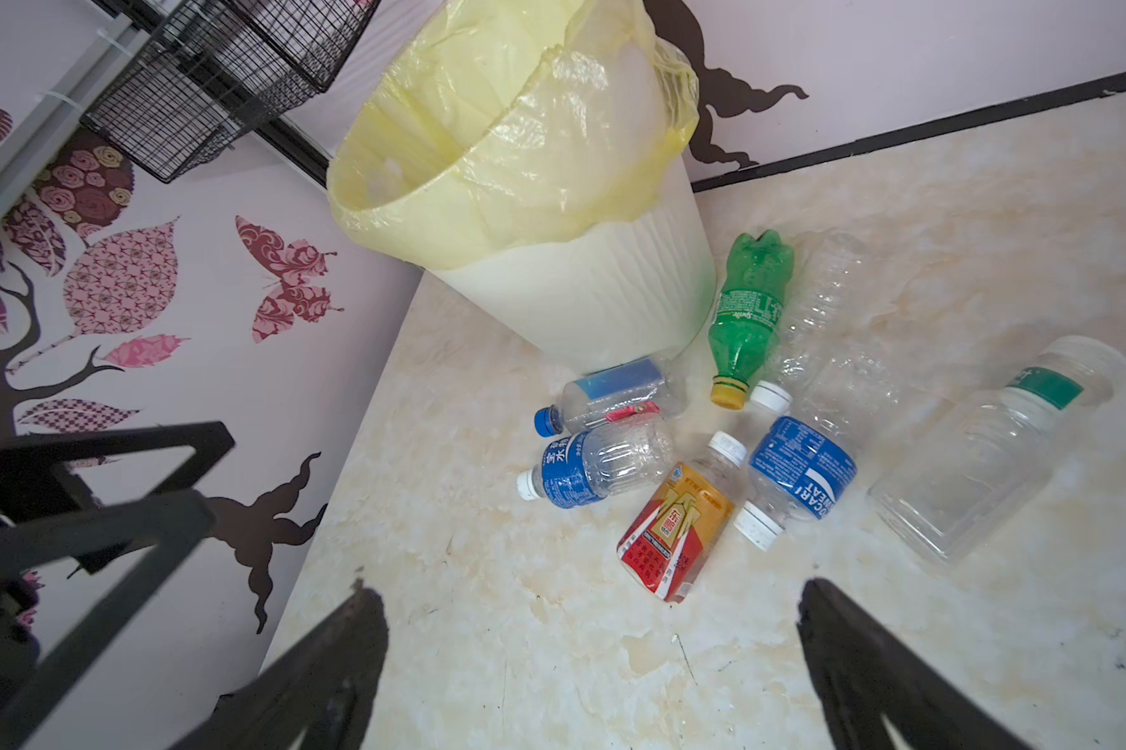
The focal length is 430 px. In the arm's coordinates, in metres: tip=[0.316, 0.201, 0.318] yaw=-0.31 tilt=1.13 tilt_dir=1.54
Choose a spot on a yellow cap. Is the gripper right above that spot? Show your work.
Yellow cap: pixel (730, 392)
Going straight down, the gripper lands at: (793, 645)
Error right in the picture ≈ -0.001 m
Error up in the picture ≈ 0.177 m
Picture right, in the arm's axes = (cos(yaw), sin(yaw)) = (cos(-0.31), sin(-0.31)) = (0.952, -0.305)
Picture up, in the arm's axes = (-sin(yaw), cos(yaw)) = (0.305, 0.952)
Move = error right × picture right + error up × picture up = -0.001 × (0.952, -0.305) + 0.177 × (0.305, 0.952) = (0.053, 0.169) m
Target = tip + move = (0.316, 0.201) + (0.053, 0.169) = (0.369, 0.370) m
Distance to move = √(0.053² + 0.169²) = 0.177 m
Lined up (within 0.02 m)? 0.177 ≥ 0.02, so no
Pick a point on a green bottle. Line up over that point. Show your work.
Green bottle: pixel (759, 260)
Going straight down, the gripper lands at: (793, 645)
Error right in the picture ≈ 0.052 m (measured parallel to the ground, though from here the point appears left of the landing spot)
Error up in the picture ≈ 0.284 m
Picture right, in the arm's axes = (cos(yaw), sin(yaw)) = (cos(-0.31), sin(-0.31)) = (0.952, -0.305)
Picture up, in the arm's axes = (-sin(yaw), cos(yaw)) = (0.305, 0.952)
Move = error right × picture right + error up × picture up = 0.052 × (0.952, -0.305) + 0.284 × (0.305, 0.952) = (0.136, 0.255) m
Target = tip + move = (0.316, 0.201) + (0.136, 0.255) = (0.452, 0.456) m
Distance to move = √(0.136² + 0.255²) = 0.289 m
Already lined up (within 0.02 m)? 0.289 ≥ 0.02, so no
